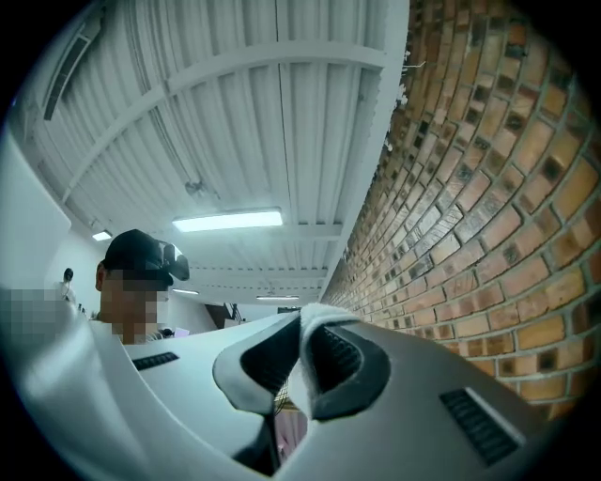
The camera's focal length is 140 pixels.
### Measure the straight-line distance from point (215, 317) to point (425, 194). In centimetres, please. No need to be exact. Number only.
779

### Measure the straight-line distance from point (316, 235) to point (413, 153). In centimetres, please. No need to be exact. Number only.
139

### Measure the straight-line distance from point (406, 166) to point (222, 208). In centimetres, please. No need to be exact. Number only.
176

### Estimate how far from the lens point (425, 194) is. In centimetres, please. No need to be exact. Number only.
40

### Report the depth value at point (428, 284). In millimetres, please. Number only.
399

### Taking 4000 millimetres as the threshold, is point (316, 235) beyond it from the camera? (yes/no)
No.

